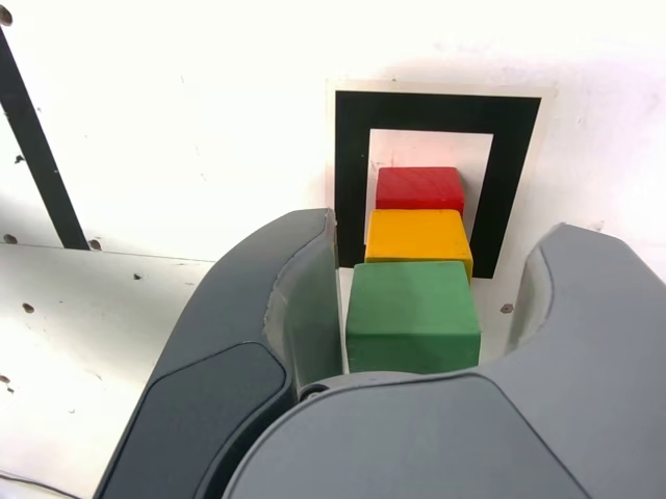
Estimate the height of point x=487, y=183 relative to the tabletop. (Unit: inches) 0.0 inches
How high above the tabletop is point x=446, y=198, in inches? 1.5 inches
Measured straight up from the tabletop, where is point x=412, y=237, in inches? 2.7 inches
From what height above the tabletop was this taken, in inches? 8.2 inches
